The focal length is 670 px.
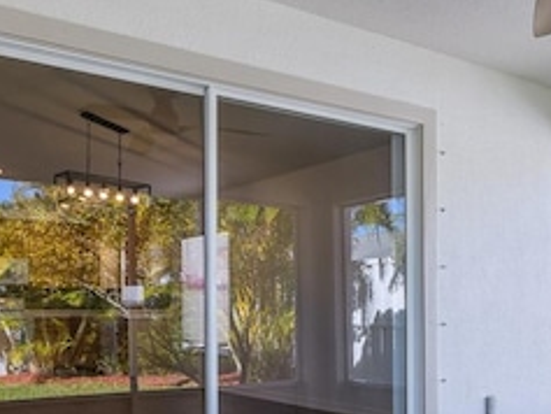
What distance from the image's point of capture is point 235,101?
11.5 feet

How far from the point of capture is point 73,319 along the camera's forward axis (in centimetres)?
456

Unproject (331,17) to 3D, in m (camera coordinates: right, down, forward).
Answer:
(0.32, -0.97, 3.70)

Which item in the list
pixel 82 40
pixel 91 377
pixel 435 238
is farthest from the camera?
pixel 91 377

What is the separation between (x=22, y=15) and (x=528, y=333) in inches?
131

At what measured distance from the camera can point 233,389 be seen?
11.8 ft

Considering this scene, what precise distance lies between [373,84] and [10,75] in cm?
179

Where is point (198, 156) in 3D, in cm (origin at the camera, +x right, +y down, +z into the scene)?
(-36, -23, 358)

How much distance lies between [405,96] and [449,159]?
48 cm

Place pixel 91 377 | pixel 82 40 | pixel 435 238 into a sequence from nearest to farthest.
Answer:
pixel 82 40 < pixel 435 238 < pixel 91 377

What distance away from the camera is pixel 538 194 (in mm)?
4445

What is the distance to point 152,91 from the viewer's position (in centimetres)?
354

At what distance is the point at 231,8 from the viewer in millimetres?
3473

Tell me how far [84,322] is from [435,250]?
7.67 feet

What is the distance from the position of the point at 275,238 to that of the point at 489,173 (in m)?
1.44

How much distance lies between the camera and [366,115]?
3873 millimetres

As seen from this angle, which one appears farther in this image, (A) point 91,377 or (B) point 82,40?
(A) point 91,377

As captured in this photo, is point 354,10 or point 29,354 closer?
point 354,10

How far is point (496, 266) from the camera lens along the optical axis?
13.7ft

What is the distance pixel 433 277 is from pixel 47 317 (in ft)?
8.14

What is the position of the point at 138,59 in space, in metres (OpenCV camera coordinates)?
(-0.57, -0.62, 3.23)

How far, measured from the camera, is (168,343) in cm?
399

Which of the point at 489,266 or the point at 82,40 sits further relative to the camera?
the point at 489,266
